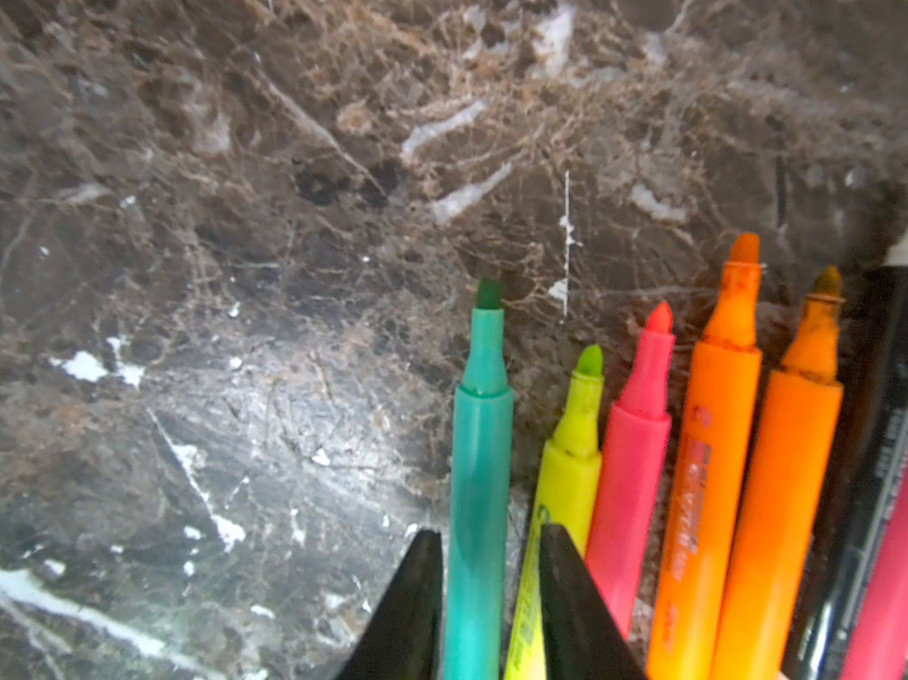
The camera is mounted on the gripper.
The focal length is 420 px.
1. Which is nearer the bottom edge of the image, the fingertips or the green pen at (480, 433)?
the fingertips
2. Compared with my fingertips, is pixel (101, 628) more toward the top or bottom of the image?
bottom
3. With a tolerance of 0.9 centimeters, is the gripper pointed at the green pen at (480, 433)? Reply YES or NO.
NO
